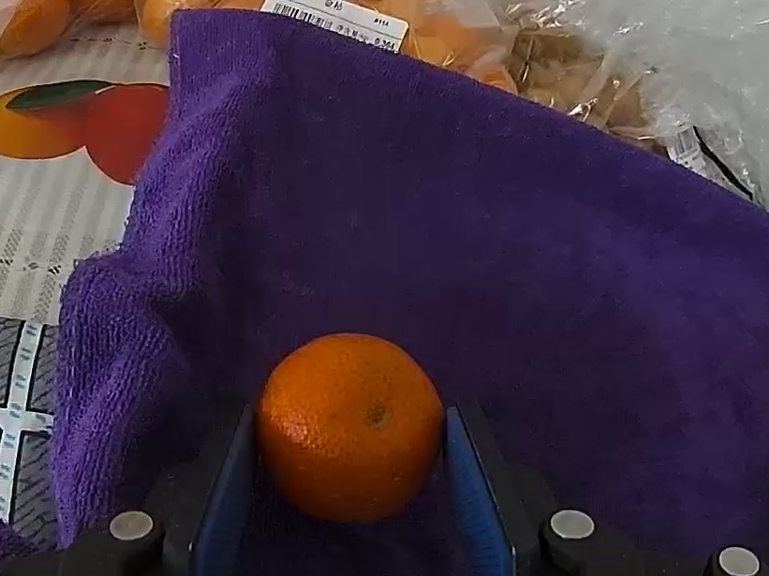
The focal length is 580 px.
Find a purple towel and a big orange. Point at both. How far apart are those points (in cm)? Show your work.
Purple towel: at (642, 335), depth ≈ 19.4 cm
Big orange: at (346, 415), depth ≈ 10.8 cm
Difference across the image ≈ 11.0 cm
Depth difference = 19.4 - 10.8 = 8.6 cm
Straight-line distance = √(difference across the image² + depth difference²) = √(11.0² + 8.6²) = 14.0 cm
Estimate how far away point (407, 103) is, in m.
0.190
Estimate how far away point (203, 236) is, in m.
0.130
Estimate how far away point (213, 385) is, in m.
0.123
